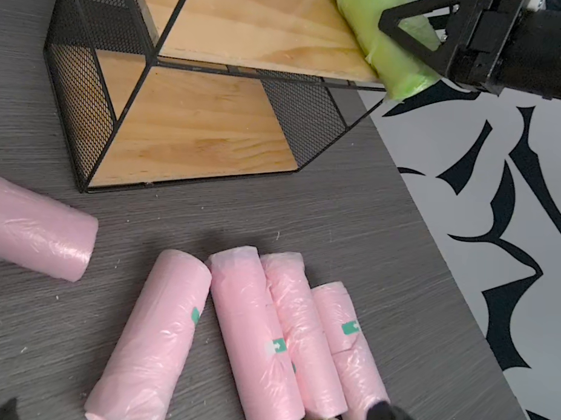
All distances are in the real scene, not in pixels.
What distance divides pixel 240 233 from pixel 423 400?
290mm

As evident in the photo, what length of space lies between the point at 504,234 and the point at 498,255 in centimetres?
3.3

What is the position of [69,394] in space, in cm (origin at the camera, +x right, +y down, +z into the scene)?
(-15.2, 12.6, 26.9)

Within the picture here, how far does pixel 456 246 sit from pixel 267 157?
419 mm

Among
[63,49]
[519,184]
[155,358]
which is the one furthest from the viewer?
[519,184]

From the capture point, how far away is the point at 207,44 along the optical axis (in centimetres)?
27.2

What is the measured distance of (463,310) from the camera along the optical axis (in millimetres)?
692

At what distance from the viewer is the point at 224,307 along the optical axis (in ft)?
1.178

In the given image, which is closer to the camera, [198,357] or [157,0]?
[157,0]

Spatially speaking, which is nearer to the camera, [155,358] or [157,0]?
[157,0]

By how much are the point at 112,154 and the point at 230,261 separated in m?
0.147

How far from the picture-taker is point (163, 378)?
10.96 inches

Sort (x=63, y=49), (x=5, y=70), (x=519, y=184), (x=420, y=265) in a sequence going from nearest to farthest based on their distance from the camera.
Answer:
(x=5, y=70)
(x=63, y=49)
(x=420, y=265)
(x=519, y=184)

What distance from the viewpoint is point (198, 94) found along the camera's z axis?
48.0 centimetres

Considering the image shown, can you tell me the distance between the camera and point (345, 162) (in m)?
0.666

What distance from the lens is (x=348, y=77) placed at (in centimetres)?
39.5

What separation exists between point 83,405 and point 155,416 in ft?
0.194

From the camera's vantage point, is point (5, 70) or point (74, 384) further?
point (5, 70)

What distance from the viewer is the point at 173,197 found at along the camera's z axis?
0.409 m

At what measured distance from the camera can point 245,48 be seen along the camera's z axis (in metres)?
0.301

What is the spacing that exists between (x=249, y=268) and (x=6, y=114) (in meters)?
0.256

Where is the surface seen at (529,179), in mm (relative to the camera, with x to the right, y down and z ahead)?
(353, -44, 706)

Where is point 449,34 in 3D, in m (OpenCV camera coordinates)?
(0.128, -0.131, 0.360)
